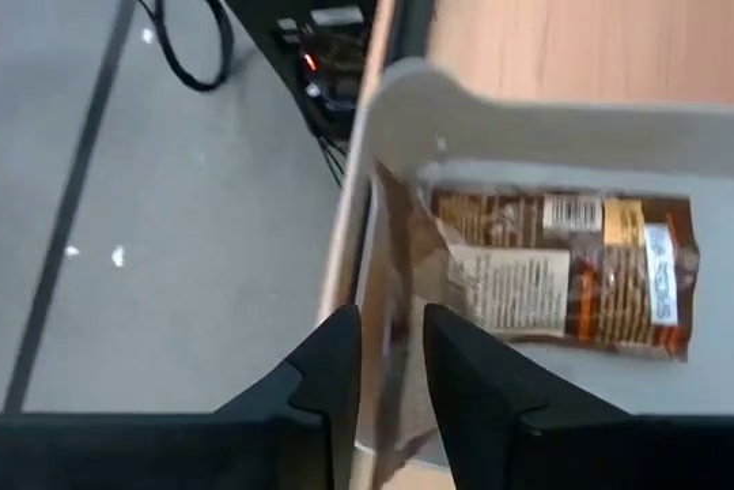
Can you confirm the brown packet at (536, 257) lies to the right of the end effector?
yep
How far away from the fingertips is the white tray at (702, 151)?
It's 7 inches.
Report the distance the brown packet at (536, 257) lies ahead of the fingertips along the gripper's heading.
4 inches or so.
